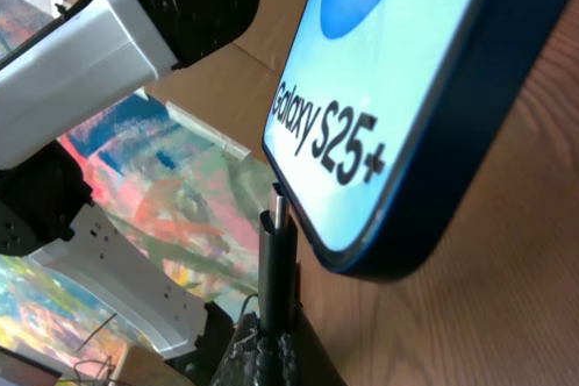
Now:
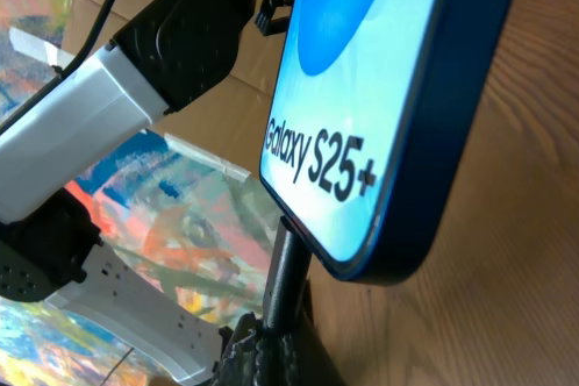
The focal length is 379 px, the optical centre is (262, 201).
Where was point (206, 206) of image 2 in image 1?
[202, 181]
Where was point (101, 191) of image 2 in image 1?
[96, 154]
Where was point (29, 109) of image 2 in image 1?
[27, 50]
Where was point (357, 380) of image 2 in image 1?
[339, 367]
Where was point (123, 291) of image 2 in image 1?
[111, 254]
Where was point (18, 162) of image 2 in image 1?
[9, 105]
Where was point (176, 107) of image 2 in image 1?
[185, 63]
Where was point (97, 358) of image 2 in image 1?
[78, 322]
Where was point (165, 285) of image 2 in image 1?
[153, 256]
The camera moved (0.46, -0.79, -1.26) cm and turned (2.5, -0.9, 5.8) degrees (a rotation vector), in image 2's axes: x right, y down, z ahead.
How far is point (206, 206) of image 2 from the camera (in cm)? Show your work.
In image 1: (202, 181)
Lens distortion: small
With the camera's turn undone = (202, 181) rotated by (-2.5, 0.9, -5.8) degrees = (207, 203)
Disparity in y = 203 − 206 = -3 px, too small to triangulate
Estimated depth ≈ 103.0 cm
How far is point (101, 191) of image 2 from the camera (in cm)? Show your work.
In image 1: (96, 154)
Lens distortion: small
With the camera's turn undone = (96, 154) rotated by (-2.5, 0.9, -5.8) degrees = (101, 187)
Disparity in y = 187 − 191 = -4 px, too small to triangulate
Estimated depth ≈ 101.3 cm
